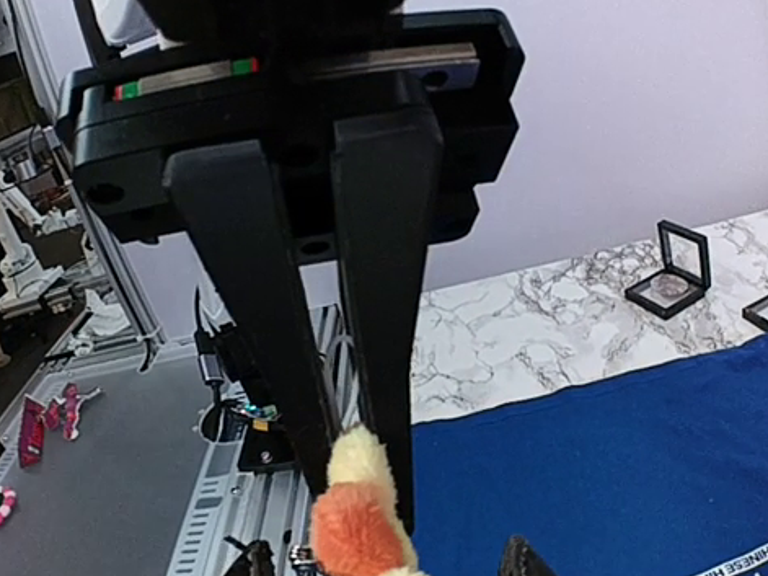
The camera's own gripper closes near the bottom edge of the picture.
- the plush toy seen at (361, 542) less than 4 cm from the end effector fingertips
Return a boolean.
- true
